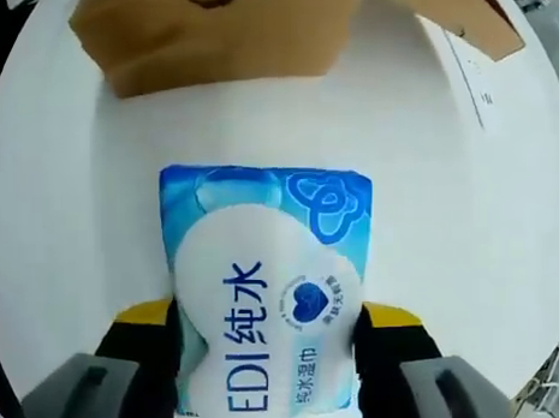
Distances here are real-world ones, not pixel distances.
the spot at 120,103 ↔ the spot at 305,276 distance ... 0.179 m
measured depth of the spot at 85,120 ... 0.150 m
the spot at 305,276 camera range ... 0.095 m
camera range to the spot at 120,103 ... 0.155 m
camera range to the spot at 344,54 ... 0.181 m
